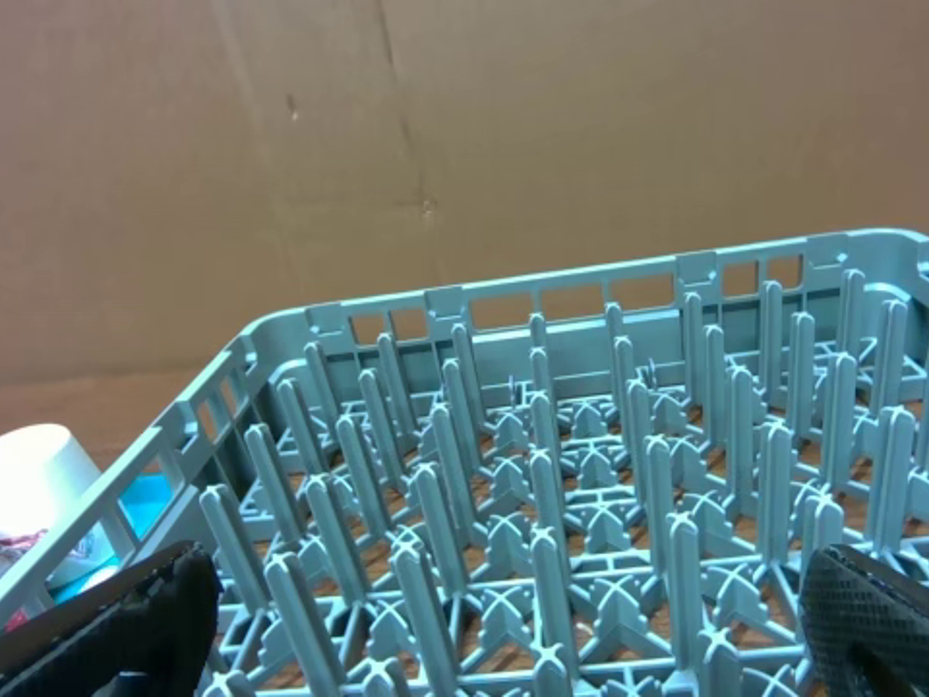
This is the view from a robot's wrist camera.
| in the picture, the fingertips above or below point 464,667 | above |
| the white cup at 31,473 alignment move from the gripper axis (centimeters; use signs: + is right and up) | [-29, -15] |
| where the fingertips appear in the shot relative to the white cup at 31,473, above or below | below |
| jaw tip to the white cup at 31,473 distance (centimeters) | 40 |
